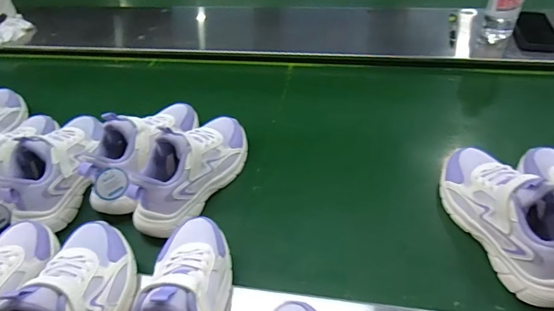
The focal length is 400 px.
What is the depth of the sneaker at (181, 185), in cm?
61.1
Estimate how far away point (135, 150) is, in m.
0.603
